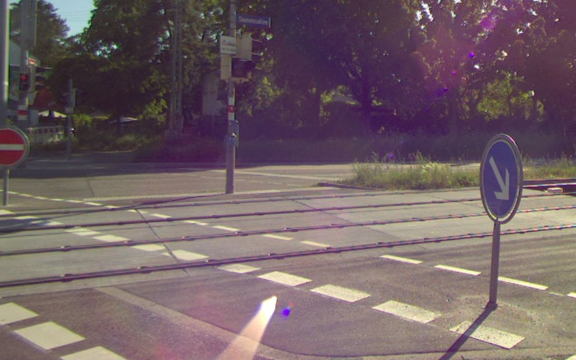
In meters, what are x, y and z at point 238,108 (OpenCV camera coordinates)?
(-3.45, -4.96, 46.18)

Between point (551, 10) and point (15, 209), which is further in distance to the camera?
point (551, 10)

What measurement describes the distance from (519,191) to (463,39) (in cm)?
3855

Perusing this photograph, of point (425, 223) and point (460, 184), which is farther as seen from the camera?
point (460, 184)

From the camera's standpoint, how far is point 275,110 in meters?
49.5

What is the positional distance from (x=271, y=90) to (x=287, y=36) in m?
18.3

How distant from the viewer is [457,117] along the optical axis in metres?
48.2

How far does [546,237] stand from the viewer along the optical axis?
23.2ft

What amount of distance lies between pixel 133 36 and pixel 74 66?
36942 mm

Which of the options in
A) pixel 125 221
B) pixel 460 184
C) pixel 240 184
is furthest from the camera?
pixel 240 184

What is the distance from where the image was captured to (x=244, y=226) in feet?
27.9

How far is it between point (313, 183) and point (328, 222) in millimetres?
5202

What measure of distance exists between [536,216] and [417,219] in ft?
5.86

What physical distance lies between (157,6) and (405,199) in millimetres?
54050

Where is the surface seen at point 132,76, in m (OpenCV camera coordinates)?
(-8.56, -5.72, 37.16)

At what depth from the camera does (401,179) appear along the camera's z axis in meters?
13.3

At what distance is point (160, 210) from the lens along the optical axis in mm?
10009

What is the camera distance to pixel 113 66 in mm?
35834

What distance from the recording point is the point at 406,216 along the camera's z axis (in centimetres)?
892

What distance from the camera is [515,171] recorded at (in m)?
4.43

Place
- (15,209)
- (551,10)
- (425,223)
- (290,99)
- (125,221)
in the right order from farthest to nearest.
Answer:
1. (551,10)
2. (290,99)
3. (15,209)
4. (125,221)
5. (425,223)

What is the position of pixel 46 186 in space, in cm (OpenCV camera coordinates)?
(-492, 8, 1430)

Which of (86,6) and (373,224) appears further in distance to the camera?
(86,6)
